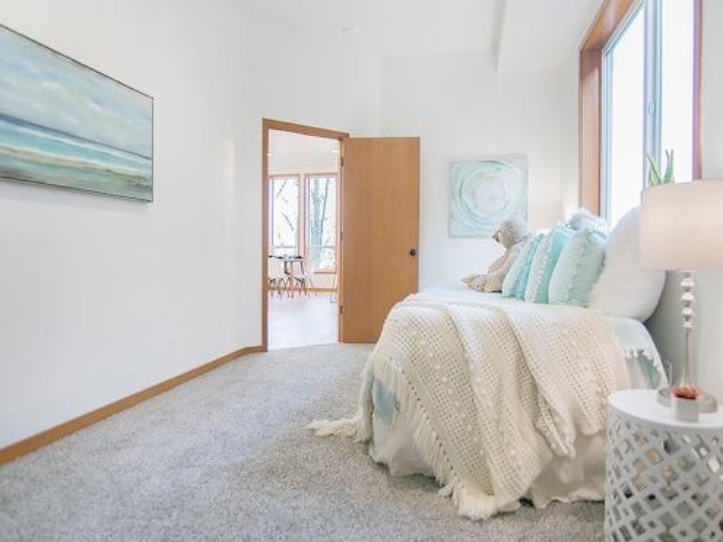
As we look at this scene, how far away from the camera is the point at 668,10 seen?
2304 millimetres

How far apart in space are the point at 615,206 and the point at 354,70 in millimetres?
2743

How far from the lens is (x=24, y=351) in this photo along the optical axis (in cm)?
203

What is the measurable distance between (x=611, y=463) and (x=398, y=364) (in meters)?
0.73

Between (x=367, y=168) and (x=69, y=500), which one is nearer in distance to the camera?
(x=69, y=500)

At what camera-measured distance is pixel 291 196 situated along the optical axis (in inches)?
396

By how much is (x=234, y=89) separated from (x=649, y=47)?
9.61 ft

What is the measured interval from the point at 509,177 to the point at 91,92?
349cm

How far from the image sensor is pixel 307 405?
103 inches

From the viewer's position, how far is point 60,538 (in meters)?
1.41

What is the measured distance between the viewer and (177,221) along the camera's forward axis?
3.06 meters

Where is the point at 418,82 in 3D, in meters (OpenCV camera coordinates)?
(0.59, -1.94, 4.58)

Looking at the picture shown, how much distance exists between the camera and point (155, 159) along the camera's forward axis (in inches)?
112

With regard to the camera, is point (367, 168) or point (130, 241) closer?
point (130, 241)

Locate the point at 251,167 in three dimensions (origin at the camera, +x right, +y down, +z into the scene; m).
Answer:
(-0.93, -0.89, 3.91)

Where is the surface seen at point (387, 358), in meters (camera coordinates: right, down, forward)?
(0.10, 0.33, 1.70)

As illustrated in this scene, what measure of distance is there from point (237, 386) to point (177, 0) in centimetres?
256

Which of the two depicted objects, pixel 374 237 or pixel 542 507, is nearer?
pixel 542 507

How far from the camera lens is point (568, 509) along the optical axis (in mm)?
1506

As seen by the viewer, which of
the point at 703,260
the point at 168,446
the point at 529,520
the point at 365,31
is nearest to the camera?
the point at 703,260

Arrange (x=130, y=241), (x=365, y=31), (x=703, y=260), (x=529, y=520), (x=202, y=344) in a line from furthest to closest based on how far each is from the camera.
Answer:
(x=365, y=31)
(x=202, y=344)
(x=130, y=241)
(x=529, y=520)
(x=703, y=260)

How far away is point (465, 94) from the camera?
14.7 feet

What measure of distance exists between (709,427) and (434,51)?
14.0 feet
